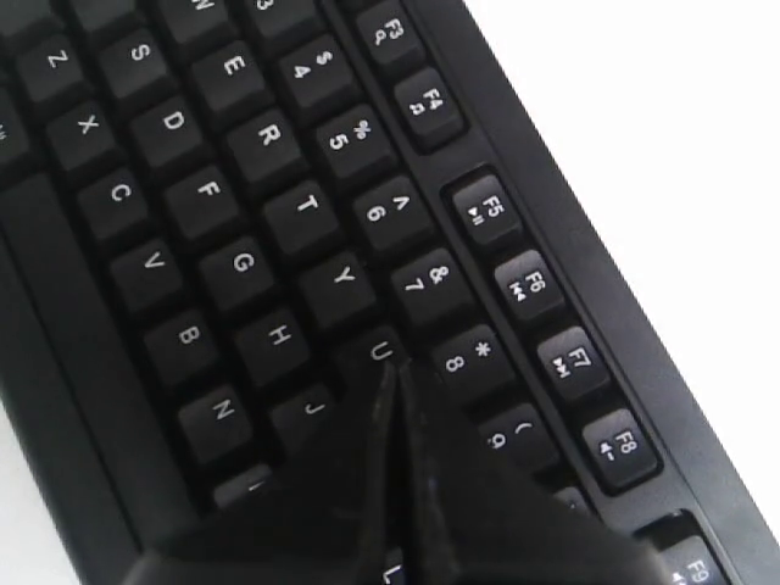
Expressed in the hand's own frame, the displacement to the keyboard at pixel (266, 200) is 30 mm left, 39 mm up and 38 mm forward.
